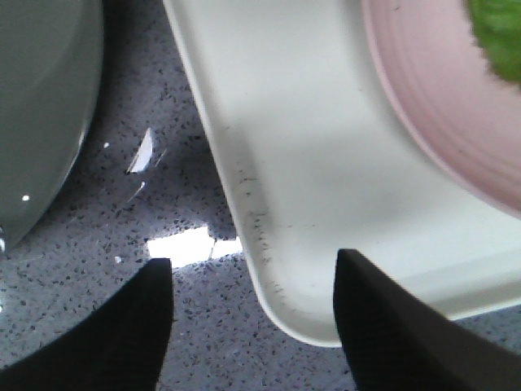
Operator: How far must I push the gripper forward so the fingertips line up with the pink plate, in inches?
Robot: 2.8
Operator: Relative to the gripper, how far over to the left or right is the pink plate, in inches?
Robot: 3.6 to the right
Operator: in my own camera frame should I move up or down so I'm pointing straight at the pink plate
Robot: up
